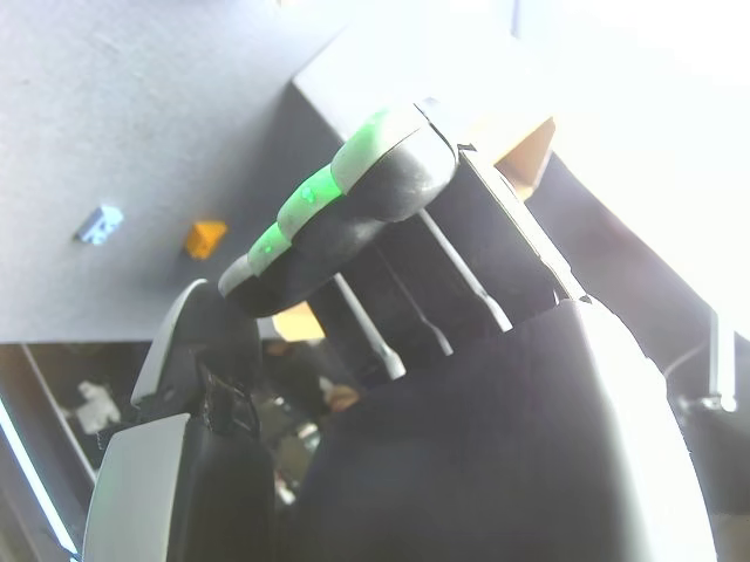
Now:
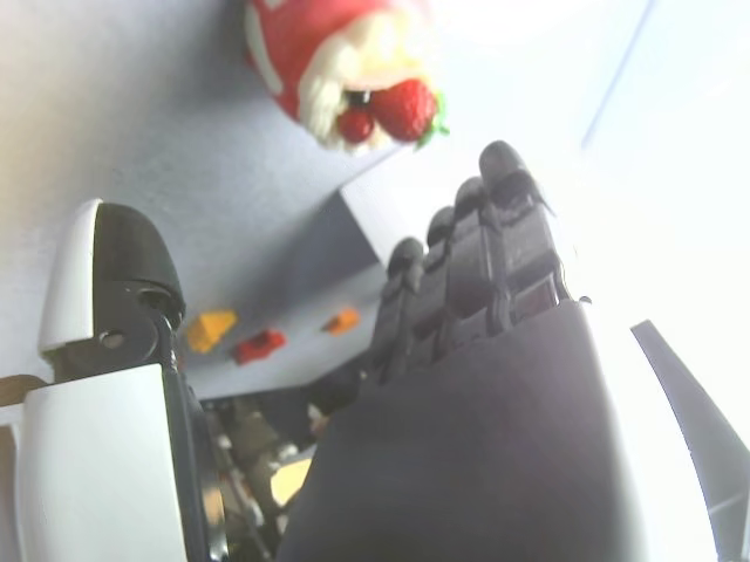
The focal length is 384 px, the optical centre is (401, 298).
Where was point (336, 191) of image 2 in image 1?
[290, 82]
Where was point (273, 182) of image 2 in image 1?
[234, 68]
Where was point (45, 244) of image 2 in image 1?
[64, 121]
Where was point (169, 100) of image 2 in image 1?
out of view
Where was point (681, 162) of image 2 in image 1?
[589, 34]
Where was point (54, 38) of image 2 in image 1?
out of view
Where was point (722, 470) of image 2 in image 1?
[686, 328]
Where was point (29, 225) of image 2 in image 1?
[52, 99]
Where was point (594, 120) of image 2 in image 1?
[515, 16]
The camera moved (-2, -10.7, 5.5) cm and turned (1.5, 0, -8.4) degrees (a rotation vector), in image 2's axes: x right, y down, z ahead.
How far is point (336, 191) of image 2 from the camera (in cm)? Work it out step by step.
Same point in image 1: (290, 82)
Lens distortion: small
With the camera's turn undone = (290, 82) rotated by (-1.5, 0, 8.4) degrees = (323, 81)
Parallax in y = 81 - 191 = -110 px
Pixels from centre = 81 - 298 = -217 px
Depth = (focal length · move down - pixels from centre · move ahead) / parallax = (384 · (-10.7) - (-217) · 5.5) / (-110) = (-4108.8 - (-1193.5)) / (-110) = -2915.3 / (-110) = 26.5 cm
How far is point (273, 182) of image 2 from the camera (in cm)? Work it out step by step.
Same point in image 1: (234, 68)
Lens distortion: small
With the camera's turn undone = (234, 68) rotated by (-1.5, 0, 8.4) degrees = (271, 60)
Parallax in y = 60 - 182 = -122 px
Pixels from centre = 60 - 298 = -238 px
Depth = (focal length · move down - pixels from centre · move ahead) / parallax = (384 · (-10.7) - (-238) · 5.5) / (-122) = (-4108.8 - (-1309)) / (-122) = -2799.8 / (-122) = 22.9 cm
